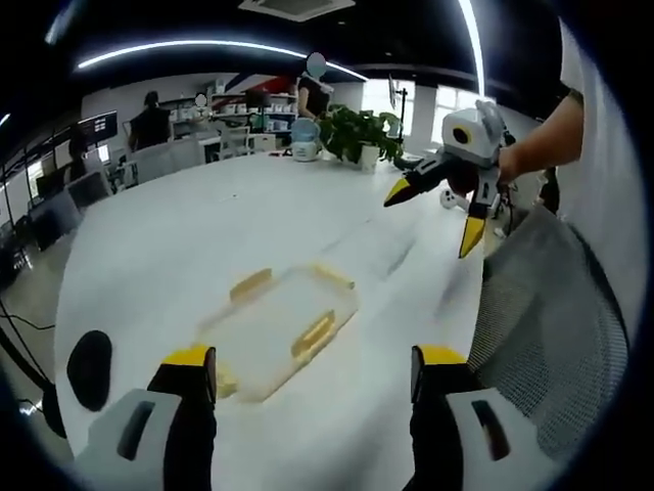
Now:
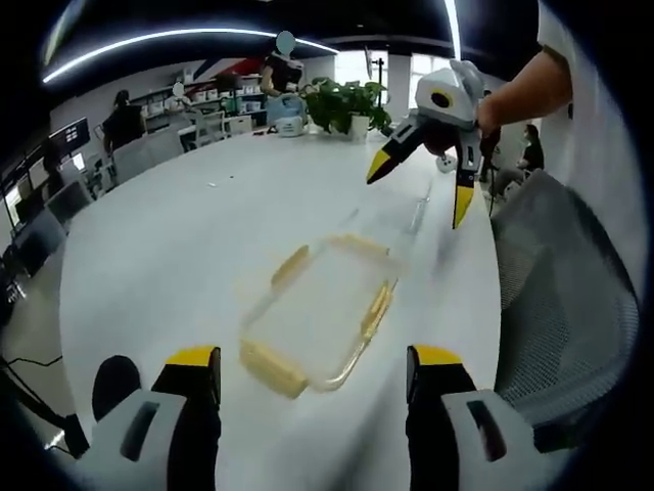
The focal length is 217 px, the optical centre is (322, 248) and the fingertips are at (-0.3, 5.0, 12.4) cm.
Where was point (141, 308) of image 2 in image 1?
[131, 296]
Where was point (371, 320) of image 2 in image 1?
[305, 347]
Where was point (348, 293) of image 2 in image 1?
[300, 318]
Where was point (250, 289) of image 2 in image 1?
[216, 300]
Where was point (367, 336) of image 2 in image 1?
[299, 360]
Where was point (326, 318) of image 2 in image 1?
[271, 338]
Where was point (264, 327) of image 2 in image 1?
[218, 335]
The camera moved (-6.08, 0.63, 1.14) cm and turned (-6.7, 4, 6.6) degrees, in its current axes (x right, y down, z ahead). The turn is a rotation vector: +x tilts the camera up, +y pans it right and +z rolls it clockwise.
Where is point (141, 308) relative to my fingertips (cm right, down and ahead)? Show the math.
Match in image 1: (131, 296)
Lens distortion: too large to triangulate
Depth ~ 19.0 cm
Right of the camera ~ -22.5 cm
Down from the camera ~ 7.5 cm
From the fingertips = (right, down, depth) - fingertips = (-22.5, 7.5, 19.0) - (-0.3, 5.0, 12.4) = (-22.2, 2.5, 6.6) cm
Between the fingers? no
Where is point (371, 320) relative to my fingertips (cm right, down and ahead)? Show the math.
Match in image 1: (305, 347)
Lens distortion: small
With the camera's turn undone = (305, 347) rotated by (6.7, -4, -6.6) degrees = (300, 320)
Shift in x = 300 - 371 = -71 px
Pixels from centre = 300 - 322 = -22 px
Depth = (focal length * move right - pixels from centre * move ahead) / shift = (217 * (-6.08) - (-22) * 1.14) / (-71) = (-1319.36 - (-25.08)) / (-71) = -1294.28 / (-71) = 18.2 cm
Right of the camera ~ 4.3 cm
Down from the camera ~ 6.5 cm
From the fingertips = (right, down, depth) - fingertips = (4.3, 6.5, 18.2) - (-0.3, 5.0, 12.4) = (4.6, 1.5, 5.8) cm
Between the fingers? no
